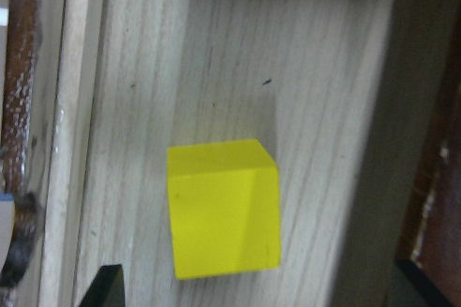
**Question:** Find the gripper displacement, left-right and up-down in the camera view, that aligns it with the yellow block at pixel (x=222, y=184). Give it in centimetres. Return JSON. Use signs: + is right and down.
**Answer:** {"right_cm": -1.2, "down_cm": -2.4}

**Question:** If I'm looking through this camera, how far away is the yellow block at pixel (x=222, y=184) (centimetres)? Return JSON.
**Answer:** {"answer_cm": 19.0}

